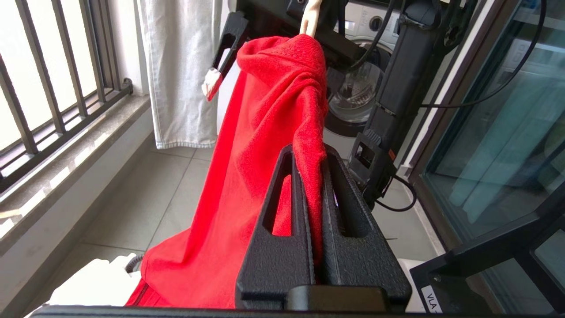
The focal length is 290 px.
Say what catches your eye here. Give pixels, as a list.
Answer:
- washing machine (357, 88)
- red fabric (256, 132)
- glass door (494, 132)

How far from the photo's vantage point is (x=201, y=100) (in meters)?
0.86
